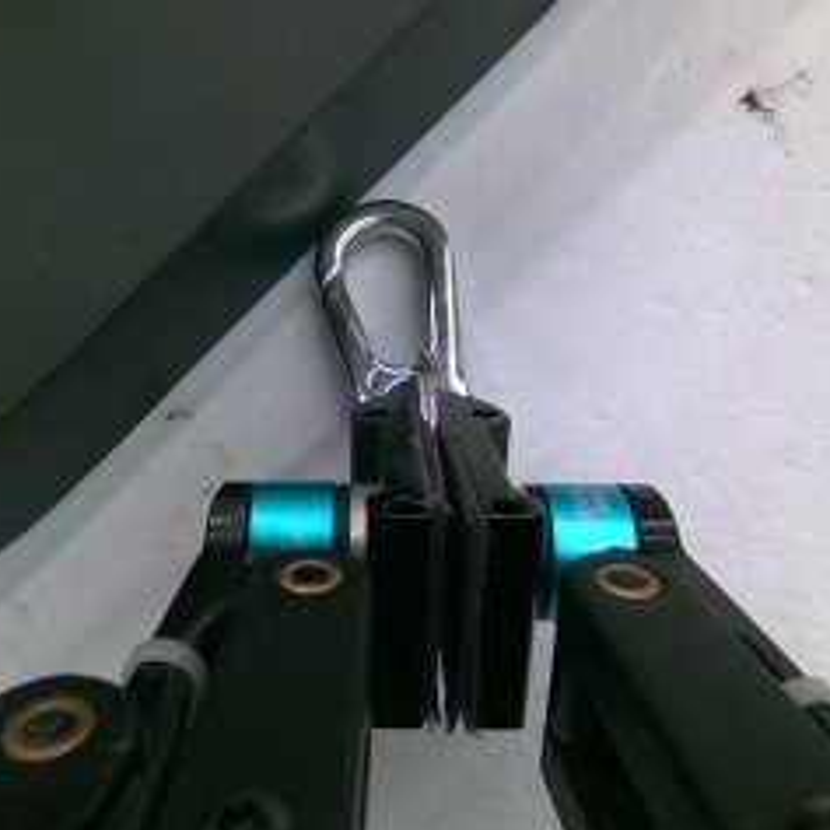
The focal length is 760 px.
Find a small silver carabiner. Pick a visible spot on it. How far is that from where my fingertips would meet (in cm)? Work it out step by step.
Where the fingertips would meet: at (415, 470), depth ~ 11.4 cm
Small silver carabiner: at (383, 218), depth ~ 13.1 cm
Ahead = object depth - fingertip depth = 13.1 - 11.4 = 1.7 cm
Right of the fingertips ~ -0.4 cm
Down from the fingertips ~ -4.2 cm
Straight-line distance = sqrt(ahead**2 + right**2 + down**2) = sqrt(1.7**2 + (-0.4)**2 + (-4.2)**2) = 4.5 cm
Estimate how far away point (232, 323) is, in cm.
13.0
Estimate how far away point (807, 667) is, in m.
0.11
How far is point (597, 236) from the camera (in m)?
0.13
